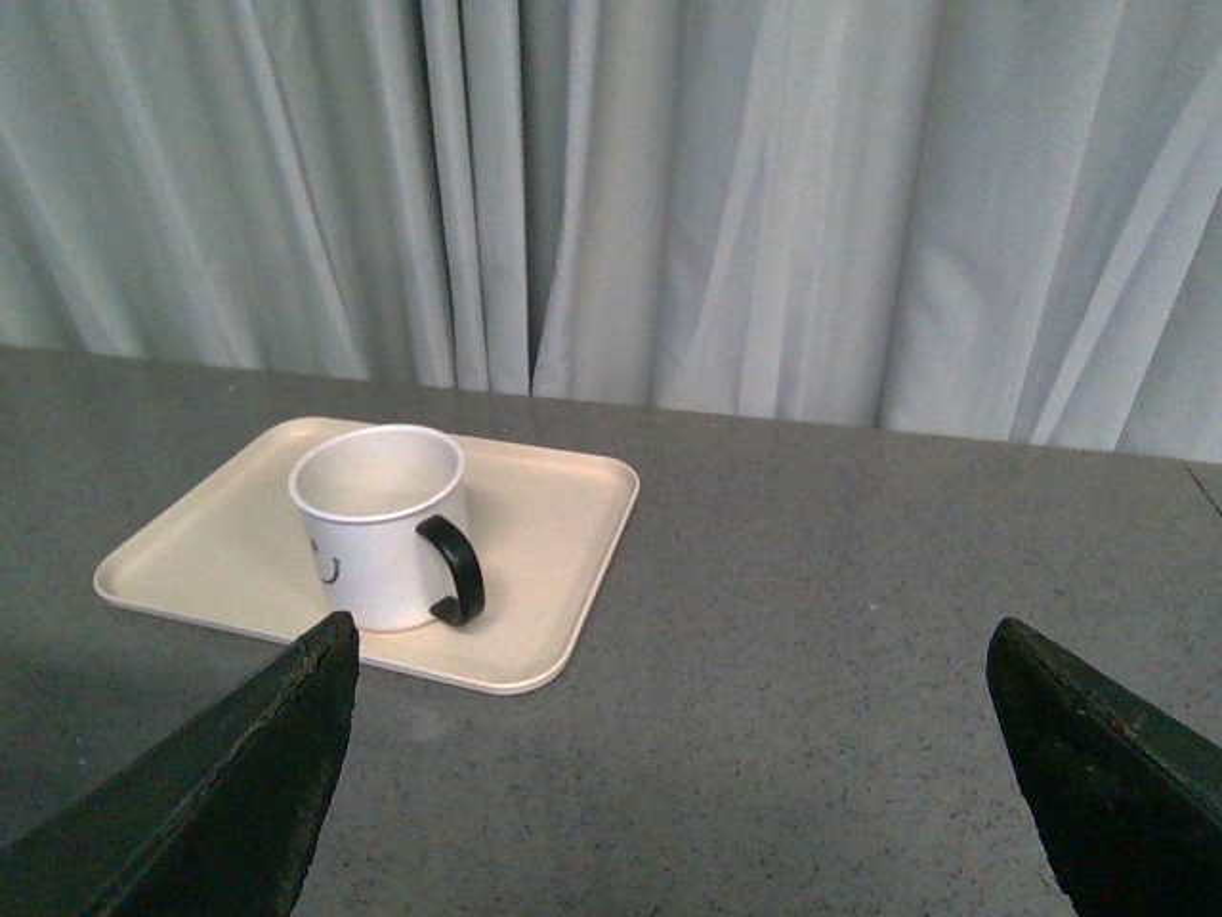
The real width of the mug is roughly 9 cm.
The true length of the mug, not its pixel size, is 12 cm.
Straight-line distance, the plate at (554, 554) to the mug at (377, 518): 14 cm.
Of the pair the plate and the mug, the one farther out is the plate.
